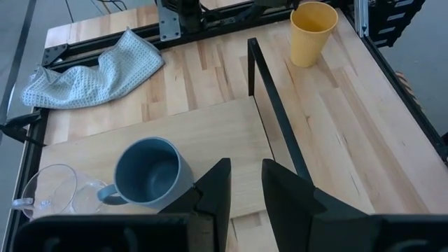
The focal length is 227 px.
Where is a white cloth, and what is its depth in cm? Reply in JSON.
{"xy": [91, 73], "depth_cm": 50.3}
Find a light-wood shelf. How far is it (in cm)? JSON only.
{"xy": [189, 133], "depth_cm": 39.7}
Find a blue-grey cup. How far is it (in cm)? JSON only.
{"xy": [151, 173], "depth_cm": 35.1}
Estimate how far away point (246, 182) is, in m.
0.35
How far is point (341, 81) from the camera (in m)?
0.46
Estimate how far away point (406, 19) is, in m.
0.62
